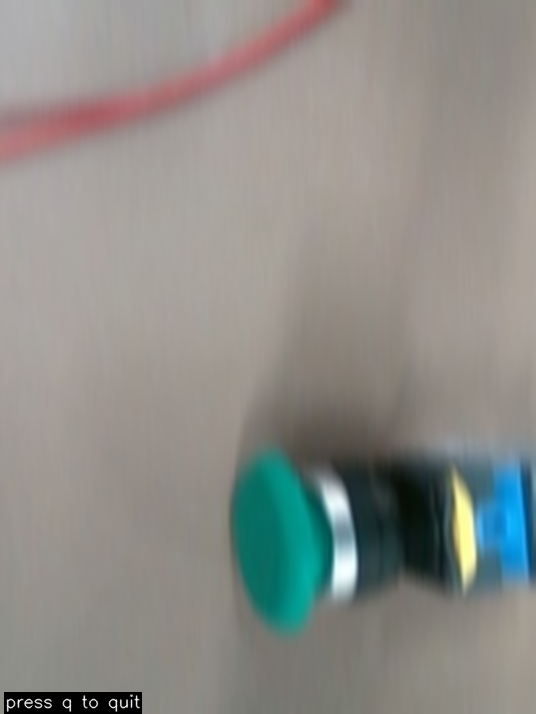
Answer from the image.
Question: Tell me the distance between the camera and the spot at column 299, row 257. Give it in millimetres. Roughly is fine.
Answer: about 255 mm

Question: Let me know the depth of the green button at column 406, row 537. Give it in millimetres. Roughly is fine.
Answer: about 234 mm

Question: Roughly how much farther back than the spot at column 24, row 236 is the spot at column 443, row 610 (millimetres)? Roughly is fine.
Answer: about 39 mm

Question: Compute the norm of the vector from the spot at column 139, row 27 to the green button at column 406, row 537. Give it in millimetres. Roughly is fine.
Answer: about 136 mm

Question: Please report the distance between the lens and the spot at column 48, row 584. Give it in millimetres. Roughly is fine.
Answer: about 233 mm

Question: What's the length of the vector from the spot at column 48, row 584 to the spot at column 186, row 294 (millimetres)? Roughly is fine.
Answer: about 75 mm

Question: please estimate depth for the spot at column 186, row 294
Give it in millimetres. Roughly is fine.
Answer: about 245 mm

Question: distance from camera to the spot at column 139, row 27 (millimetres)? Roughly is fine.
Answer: about 240 mm

